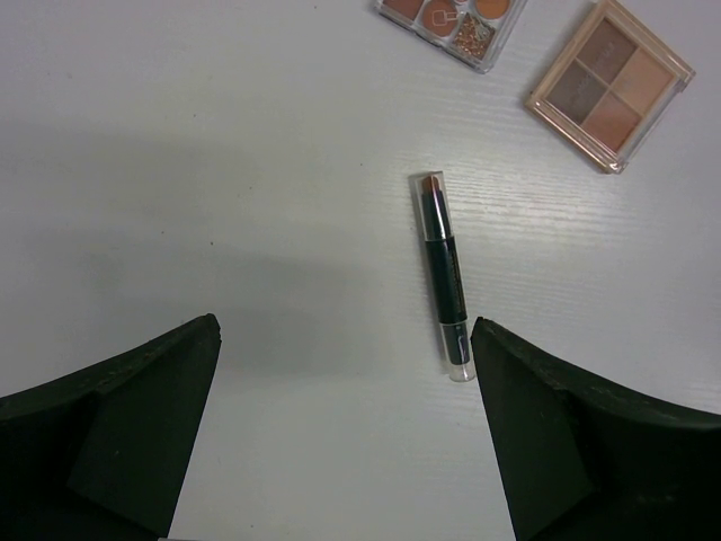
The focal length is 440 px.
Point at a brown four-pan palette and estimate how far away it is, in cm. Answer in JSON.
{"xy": [606, 90], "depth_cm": 24.2}
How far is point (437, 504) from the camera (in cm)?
28.5
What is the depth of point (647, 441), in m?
0.056
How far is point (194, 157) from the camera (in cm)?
23.9
